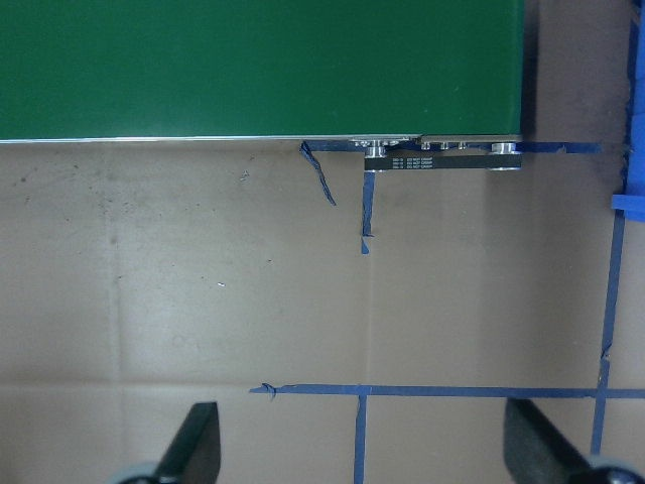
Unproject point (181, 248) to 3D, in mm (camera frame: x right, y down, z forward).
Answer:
(-138, 6, 453)

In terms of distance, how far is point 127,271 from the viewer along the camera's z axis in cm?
45.6

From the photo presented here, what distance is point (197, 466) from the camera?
0.122 m

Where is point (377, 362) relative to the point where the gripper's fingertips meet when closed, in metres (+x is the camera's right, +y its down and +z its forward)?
(0.041, 0.062, 0.304)

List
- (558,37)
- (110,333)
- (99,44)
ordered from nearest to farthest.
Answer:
(99,44)
(558,37)
(110,333)

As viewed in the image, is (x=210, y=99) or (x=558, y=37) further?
(x=558, y=37)

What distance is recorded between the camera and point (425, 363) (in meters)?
0.463

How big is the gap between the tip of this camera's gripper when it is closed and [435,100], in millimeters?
272

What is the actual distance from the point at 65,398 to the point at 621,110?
60.7cm

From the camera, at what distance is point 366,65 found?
361 mm

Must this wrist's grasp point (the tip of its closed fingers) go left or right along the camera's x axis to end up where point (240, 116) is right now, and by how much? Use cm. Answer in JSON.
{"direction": "left", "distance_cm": 7.7}

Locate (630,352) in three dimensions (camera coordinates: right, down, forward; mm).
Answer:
(300, 108, 458)

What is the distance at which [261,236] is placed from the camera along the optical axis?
45.0 centimetres

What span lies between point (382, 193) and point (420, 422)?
23.4cm

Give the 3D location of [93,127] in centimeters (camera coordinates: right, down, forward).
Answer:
(-18.2, -9.0, 36.8)

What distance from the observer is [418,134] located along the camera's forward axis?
0.363 m

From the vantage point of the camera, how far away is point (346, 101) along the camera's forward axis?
0.363 meters

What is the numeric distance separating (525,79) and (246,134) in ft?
0.850

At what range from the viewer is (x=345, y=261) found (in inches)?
17.78

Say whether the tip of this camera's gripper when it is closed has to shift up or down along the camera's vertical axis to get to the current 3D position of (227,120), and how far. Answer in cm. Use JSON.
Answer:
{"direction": "up", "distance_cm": 15.2}

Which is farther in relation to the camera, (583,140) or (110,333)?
(110,333)

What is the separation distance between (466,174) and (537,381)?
8.56 inches

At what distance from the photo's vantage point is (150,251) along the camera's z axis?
45.4cm

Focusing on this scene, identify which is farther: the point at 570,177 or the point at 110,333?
the point at 110,333

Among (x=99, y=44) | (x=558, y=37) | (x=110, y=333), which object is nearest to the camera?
(x=99, y=44)

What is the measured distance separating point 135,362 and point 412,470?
30.1 cm

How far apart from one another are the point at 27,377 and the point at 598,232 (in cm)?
58.0
